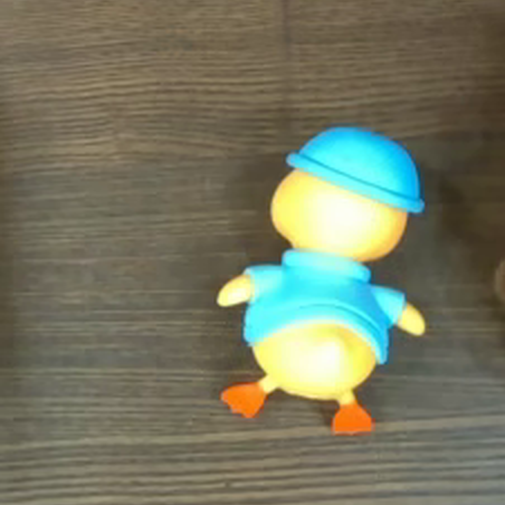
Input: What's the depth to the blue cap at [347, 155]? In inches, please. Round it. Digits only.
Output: 10
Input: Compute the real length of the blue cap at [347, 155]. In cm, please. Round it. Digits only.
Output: 4
